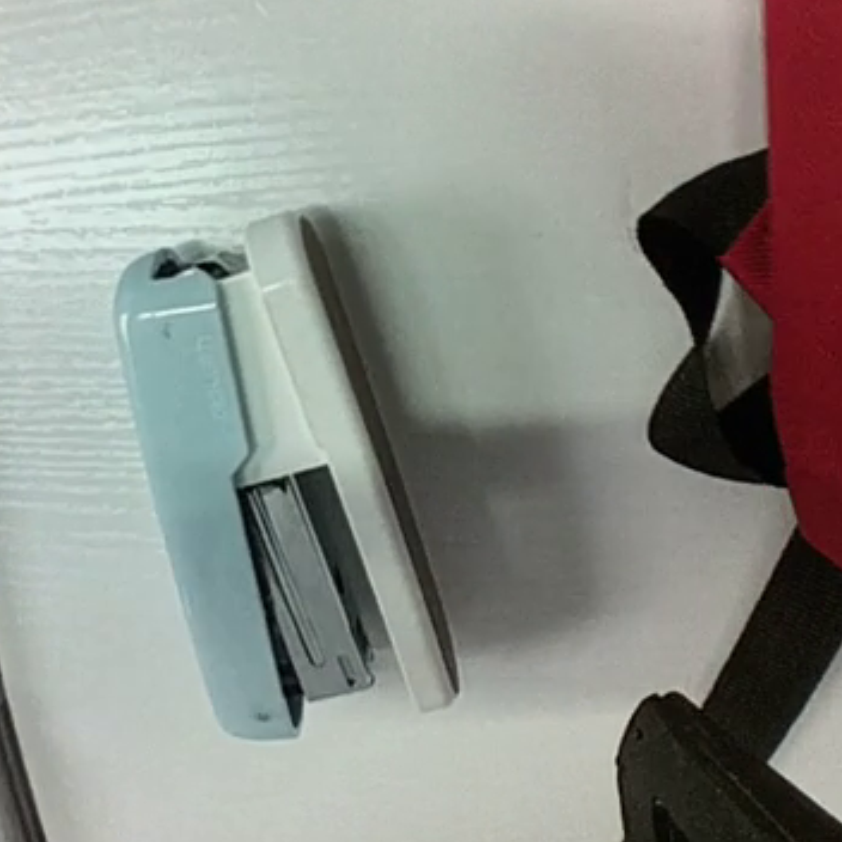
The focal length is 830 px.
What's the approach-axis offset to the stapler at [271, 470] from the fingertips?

5.7 centimeters

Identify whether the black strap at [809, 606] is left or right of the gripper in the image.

Right

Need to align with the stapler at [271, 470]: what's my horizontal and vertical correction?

Left: 0.9 centimeters; up: 0.2 centimeters

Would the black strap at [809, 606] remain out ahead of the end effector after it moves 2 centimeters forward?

Yes

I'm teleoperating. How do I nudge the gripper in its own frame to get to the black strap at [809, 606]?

Right: 11.3 centimeters; down: 3.9 centimeters; forward: 5.3 centimeters

